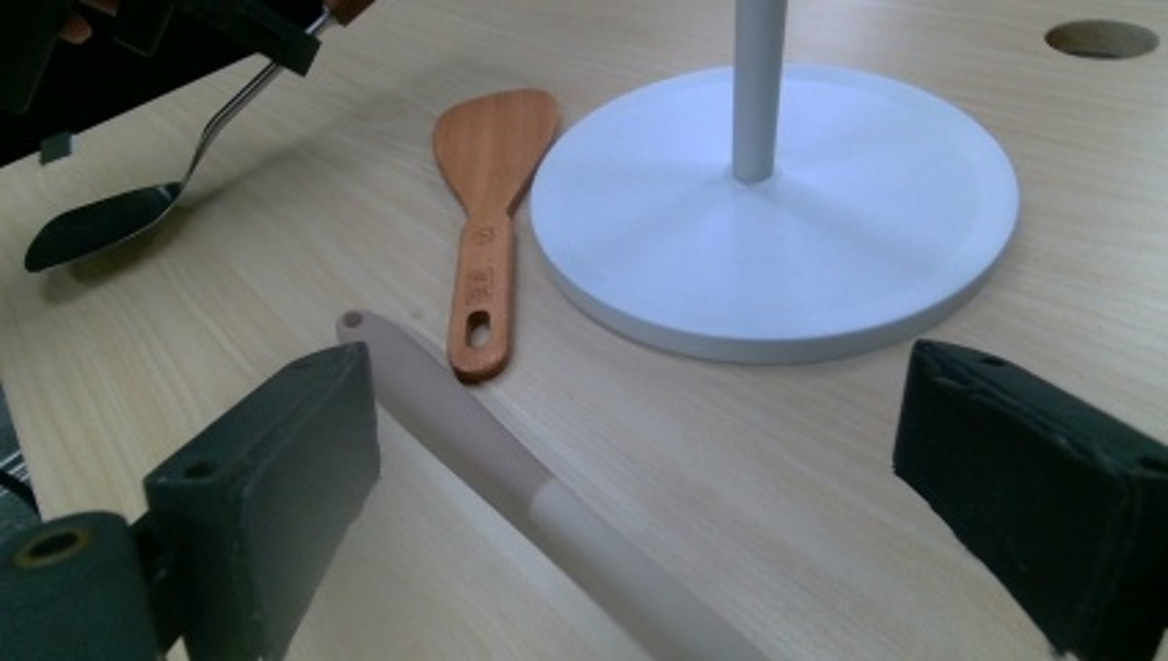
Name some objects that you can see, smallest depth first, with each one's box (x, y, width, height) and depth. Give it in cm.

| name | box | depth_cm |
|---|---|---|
| beige utensil handle | [336, 311, 430, 350] | 22.5 |
| white round stand | [532, 66, 487, 298] | 23.7 |
| beige utensil handle | [446, 212, 69, 171] | 24.0 |
| wooden spatula | [432, 88, 127, 295] | 32.7 |

